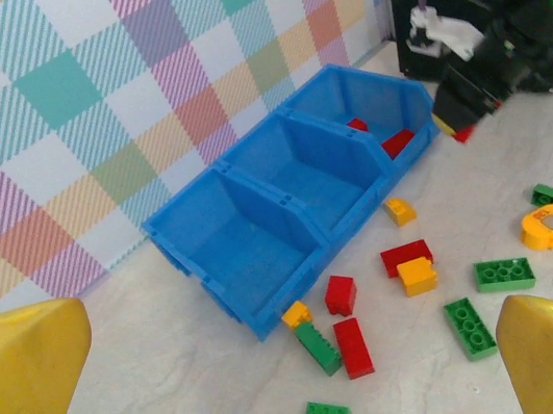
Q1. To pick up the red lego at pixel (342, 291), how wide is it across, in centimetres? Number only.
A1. 3.6

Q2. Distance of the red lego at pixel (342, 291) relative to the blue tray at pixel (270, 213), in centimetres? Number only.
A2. 15.8

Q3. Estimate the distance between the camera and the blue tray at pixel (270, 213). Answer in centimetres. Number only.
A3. 61.5

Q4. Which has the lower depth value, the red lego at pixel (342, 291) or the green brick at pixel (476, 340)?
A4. green brick

